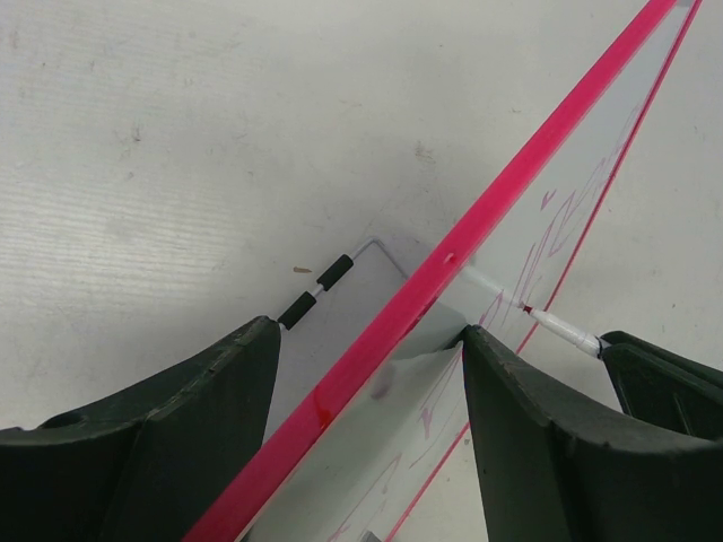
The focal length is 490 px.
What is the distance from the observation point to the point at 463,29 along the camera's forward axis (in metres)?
0.39

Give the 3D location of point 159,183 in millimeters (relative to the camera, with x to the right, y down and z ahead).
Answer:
(-118, -51, 294)

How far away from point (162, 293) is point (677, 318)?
48.7 cm

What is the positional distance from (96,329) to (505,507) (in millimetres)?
257

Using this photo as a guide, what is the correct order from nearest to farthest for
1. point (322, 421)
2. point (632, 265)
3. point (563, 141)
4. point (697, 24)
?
point (322, 421), point (563, 141), point (632, 265), point (697, 24)

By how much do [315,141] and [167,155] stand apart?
0.310 feet

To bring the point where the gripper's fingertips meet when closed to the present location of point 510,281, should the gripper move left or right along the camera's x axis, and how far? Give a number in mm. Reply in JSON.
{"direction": "right", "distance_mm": 46}

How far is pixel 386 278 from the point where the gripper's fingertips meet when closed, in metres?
0.20

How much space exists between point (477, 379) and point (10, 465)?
91 mm

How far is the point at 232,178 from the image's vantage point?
0.31 meters

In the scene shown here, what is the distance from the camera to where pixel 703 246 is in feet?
1.68

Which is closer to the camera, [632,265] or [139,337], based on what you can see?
[139,337]

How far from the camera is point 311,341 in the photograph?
1.068 feet

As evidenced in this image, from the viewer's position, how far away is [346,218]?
340 mm

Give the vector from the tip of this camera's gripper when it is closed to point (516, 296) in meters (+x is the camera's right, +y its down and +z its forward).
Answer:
(0.055, -0.009, 0.028)

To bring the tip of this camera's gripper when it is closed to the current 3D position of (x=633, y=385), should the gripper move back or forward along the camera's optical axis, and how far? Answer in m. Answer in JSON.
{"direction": "forward", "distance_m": 0.081}

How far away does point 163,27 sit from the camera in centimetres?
29.9

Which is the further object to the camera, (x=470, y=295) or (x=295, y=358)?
(x=295, y=358)

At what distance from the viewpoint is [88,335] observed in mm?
275

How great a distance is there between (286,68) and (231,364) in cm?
27.2

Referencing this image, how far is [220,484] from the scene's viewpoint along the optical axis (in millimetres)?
100

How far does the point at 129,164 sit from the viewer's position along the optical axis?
0.29 metres

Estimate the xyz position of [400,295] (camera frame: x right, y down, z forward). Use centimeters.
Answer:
(0.8, 0.5, 9.3)

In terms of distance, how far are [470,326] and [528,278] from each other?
54 millimetres

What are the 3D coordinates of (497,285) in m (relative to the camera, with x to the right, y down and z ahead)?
(0.040, 0.004, 0.141)

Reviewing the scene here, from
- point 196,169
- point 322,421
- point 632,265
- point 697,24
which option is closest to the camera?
point 322,421

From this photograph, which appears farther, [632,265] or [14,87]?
[632,265]
